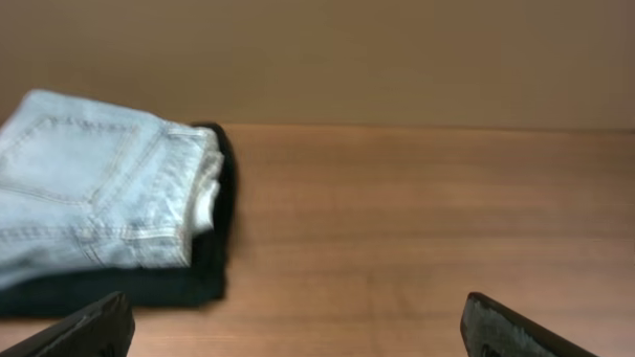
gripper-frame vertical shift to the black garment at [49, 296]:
down: 14.4 centimetres
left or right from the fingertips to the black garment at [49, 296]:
left
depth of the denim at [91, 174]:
35.5 centimetres
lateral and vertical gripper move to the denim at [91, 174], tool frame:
left: 21.9 centimetres, down: 7.0 centimetres
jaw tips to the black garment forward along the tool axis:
15.3 centimetres
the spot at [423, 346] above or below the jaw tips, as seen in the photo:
below
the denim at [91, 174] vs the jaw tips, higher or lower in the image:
higher
